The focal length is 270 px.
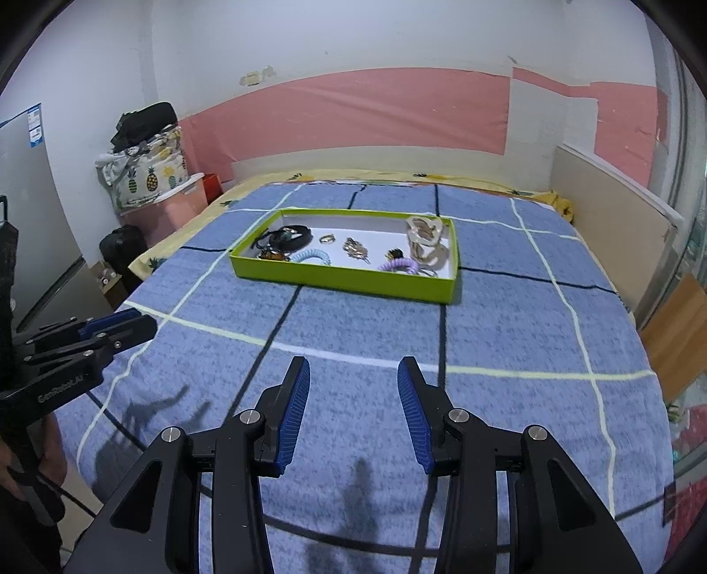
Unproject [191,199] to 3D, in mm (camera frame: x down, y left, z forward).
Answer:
(-557, 923, 1299)

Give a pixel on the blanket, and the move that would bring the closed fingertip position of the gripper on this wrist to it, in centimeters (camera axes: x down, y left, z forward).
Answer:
(508,335), offset (0.3, -15.6, 11.0)

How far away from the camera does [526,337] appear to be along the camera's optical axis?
235 mm

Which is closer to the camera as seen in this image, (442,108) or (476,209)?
(476,209)

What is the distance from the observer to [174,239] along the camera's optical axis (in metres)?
1.048

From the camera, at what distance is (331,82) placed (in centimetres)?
114.4

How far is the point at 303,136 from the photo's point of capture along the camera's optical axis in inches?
55.19

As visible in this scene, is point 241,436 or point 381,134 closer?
point 241,436

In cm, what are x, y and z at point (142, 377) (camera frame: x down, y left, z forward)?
(8.7, 22.5, 21.9)

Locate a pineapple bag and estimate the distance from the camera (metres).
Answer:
(150,185), 1.046 metres

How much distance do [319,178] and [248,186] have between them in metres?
0.466

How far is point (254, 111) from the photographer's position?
133.8 centimetres

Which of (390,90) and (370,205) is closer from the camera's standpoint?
(370,205)

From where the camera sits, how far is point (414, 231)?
0.334 meters

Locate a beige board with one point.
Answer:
(619, 220)

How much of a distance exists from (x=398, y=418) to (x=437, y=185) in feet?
1.585

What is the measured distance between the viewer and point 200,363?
0.774 ft

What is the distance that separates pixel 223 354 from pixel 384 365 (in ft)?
0.511

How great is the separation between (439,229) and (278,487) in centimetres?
32.0

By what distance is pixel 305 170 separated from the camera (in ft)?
5.088
